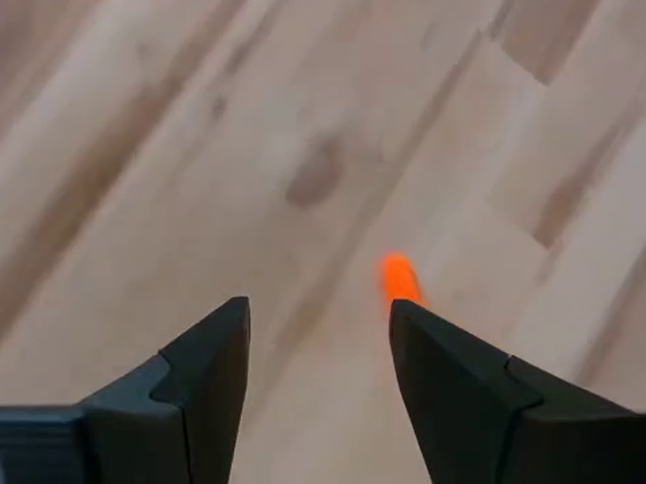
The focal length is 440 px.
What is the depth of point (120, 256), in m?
0.171
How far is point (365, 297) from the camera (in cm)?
18.9
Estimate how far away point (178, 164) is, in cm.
17.5
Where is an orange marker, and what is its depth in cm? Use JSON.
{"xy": [400, 283], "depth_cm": 18.9}
